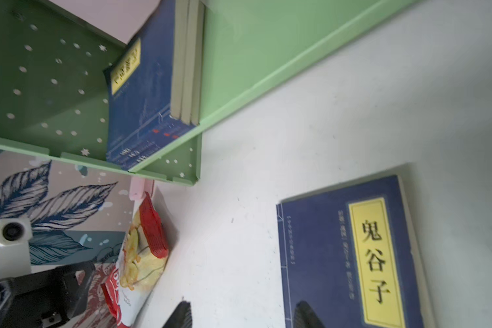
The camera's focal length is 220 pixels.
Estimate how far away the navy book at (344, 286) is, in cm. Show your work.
True size ≈ 12.9 cm
Opposite edges: (283, 292), (424, 279)
Size in pixels = √((424 − 283)² + (292 − 279)²) = 142 px
Distance from the camera = focal length × true size ÷ size in pixels = 220 × 12.9 ÷ 142 = 20.0 cm
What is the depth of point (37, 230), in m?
0.551
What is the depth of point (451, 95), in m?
0.174
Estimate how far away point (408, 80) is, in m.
0.197
